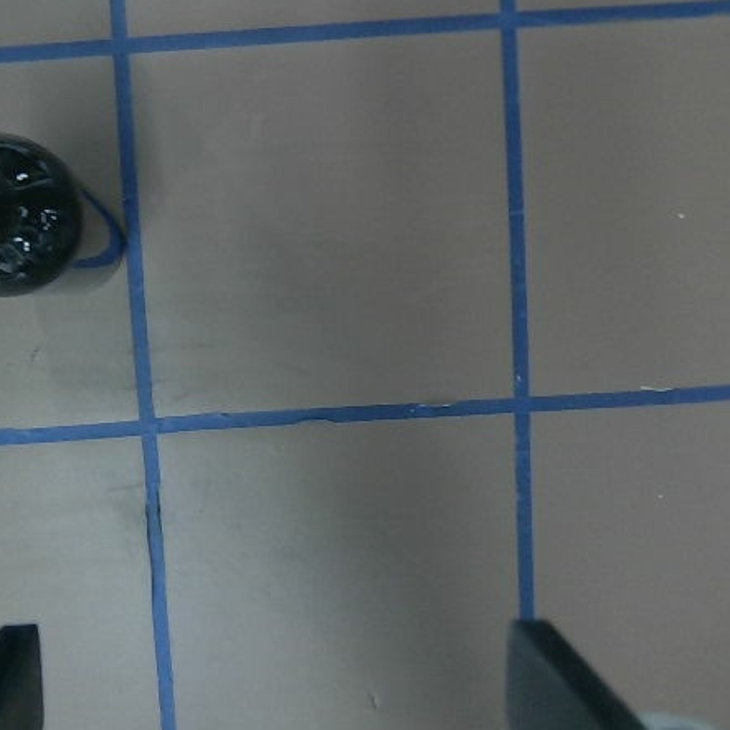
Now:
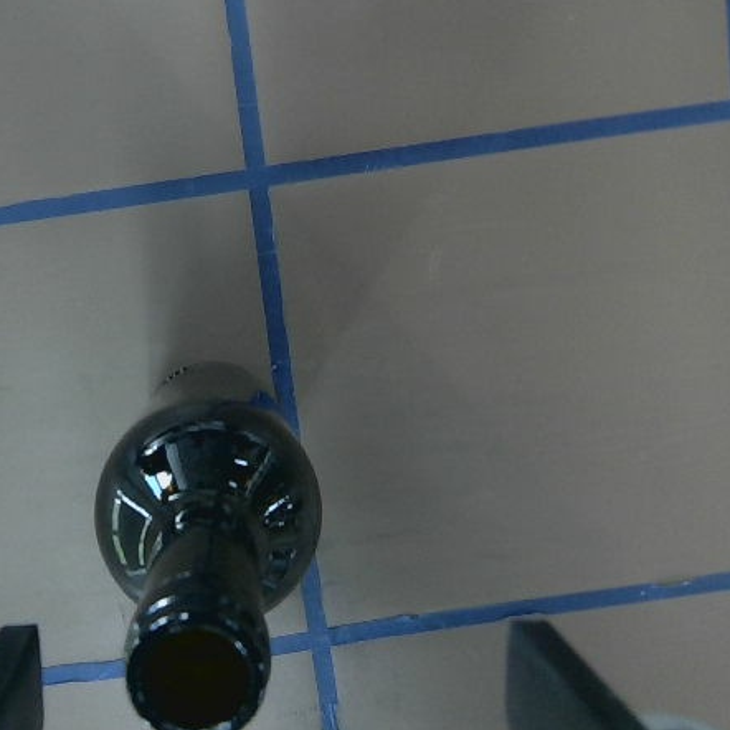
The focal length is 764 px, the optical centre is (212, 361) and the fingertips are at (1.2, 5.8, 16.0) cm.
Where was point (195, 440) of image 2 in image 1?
out of view
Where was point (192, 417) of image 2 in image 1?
out of view
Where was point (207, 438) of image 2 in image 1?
[7, 152]
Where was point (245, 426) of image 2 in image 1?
[43, 159]
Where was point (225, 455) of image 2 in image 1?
[15, 165]
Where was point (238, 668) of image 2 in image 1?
out of view
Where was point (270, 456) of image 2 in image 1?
[49, 181]
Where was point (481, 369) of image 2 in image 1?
[289, 214]
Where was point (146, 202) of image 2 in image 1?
[31, 59]
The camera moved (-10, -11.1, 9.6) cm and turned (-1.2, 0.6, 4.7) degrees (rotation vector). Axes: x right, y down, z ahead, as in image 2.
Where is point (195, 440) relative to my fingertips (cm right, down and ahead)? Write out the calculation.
In image 1: out of view, so can't triangulate
Depth ≈ 22.7 cm
Right of the camera = (x - centre x) × depth / focal length = (195 - 212) × 22.7 / 764 = -0.5 cm
Down from the camera = (y - centre y) × depth / focal length = (440 - 361) × 22.7 / 764 = 2.3 cm
From the fingertips = (right, down, depth) - fingertips = (-0.5, 2.3, 22.7) - (1.2, 5.8, 16.0) = (-1.7, -3.5, 6.7) cm
If I closed now, would that point be between the fingertips? no
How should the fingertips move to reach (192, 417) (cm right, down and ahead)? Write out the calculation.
In image 1: out of view, so can't triangulate
Depth ≈ 23.4 cm
Right of the camera = (x - centre x) × depth / focal length = (192 - 212) × 23.4 / 764 = -0.6 cm
Down from the camera = (y - centre y) × depth / focal length = (417 - 361) × 23.4 / 764 = 1.7 cm
From the fingertips = (right, down, depth) - fingertips = (-0.6, 1.7, 23.4) - (1.2, 5.8, 16.0) = (-1.8, -4.1, 7.4) cm
If I closed now, would that point be between the fingertips? no
